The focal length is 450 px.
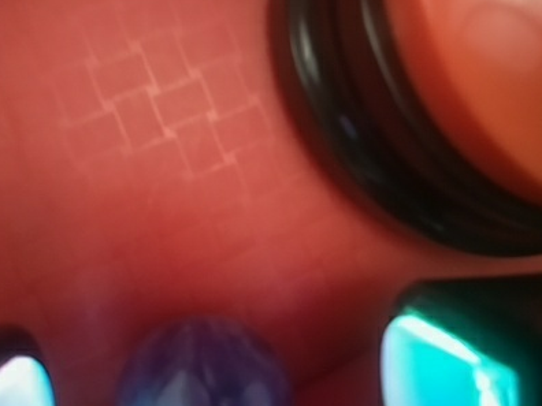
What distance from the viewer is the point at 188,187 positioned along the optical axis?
8.0 centimetres

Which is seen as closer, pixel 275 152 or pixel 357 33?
pixel 357 33

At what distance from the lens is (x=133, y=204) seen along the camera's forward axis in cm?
7.8

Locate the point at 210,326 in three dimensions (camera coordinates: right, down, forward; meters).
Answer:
(-0.009, 0.018, 0.066)

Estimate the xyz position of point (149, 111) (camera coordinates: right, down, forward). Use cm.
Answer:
(-2.1, -1.6, 7.8)

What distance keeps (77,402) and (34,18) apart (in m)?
0.068

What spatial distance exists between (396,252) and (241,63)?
0.047 metres

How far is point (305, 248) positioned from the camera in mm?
86

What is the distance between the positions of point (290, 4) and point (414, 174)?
1.32 inches

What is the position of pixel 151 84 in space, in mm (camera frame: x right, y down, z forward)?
(-21, -21, 78)

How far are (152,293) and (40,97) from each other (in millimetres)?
39

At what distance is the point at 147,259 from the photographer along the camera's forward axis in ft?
0.257

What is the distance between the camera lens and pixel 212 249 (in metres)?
0.081

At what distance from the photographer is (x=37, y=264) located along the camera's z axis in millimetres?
73

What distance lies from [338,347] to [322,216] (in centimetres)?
2.6

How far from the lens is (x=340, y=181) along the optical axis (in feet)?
0.286

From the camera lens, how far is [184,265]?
0.080 meters

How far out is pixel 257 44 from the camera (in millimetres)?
83

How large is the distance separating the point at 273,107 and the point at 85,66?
3.4 cm

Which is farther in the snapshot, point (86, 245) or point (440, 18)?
point (86, 245)

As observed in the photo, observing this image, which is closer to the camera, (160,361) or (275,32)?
(160,361)
